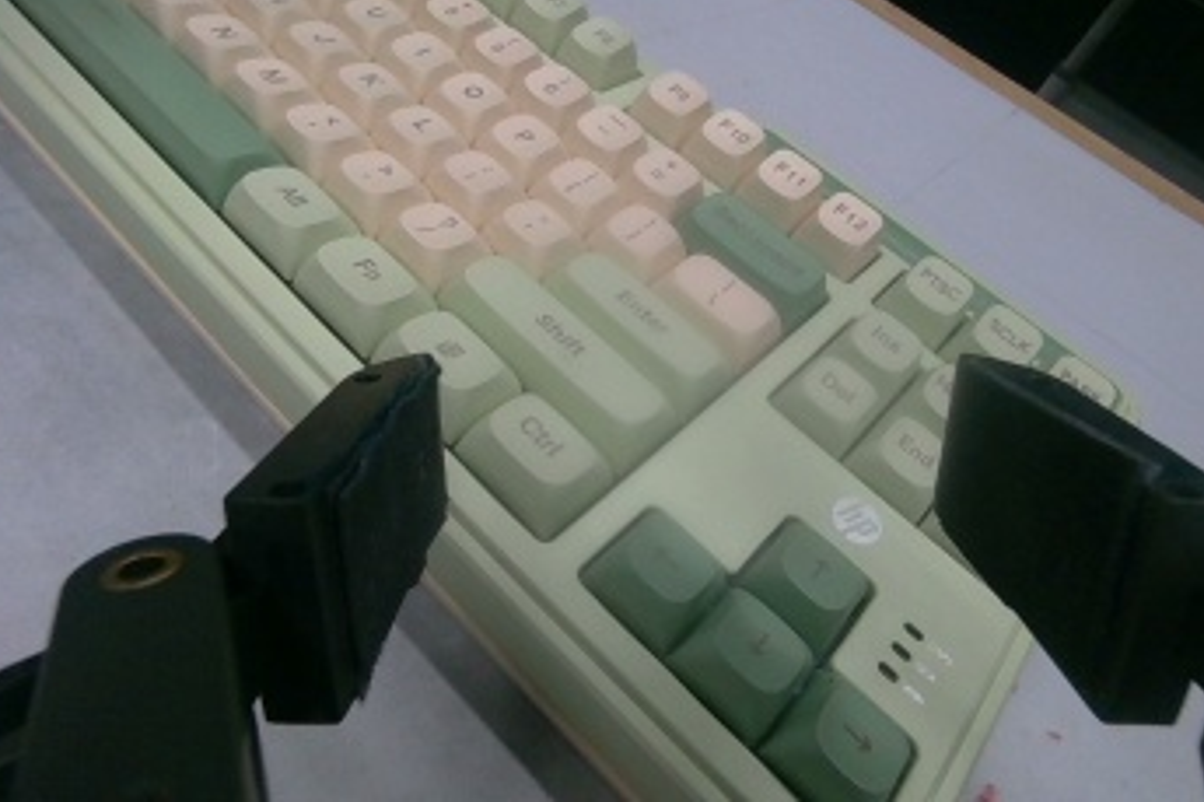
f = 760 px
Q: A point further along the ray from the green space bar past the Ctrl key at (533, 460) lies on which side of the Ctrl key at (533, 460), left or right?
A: right
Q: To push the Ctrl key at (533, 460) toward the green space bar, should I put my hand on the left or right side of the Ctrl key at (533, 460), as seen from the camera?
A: right
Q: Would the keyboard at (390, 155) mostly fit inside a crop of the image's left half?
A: yes
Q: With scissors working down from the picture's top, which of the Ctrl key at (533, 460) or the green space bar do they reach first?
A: the green space bar
